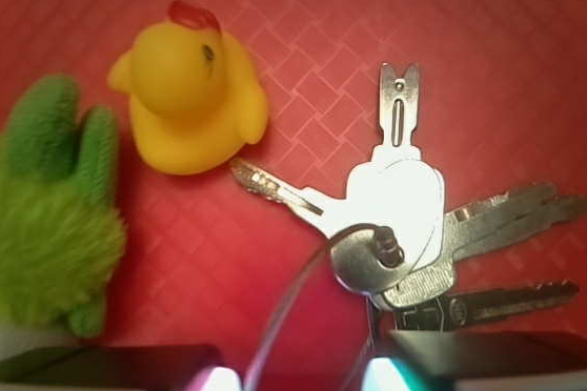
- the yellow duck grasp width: 2.9 centimetres
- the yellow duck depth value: 6.2 centimetres
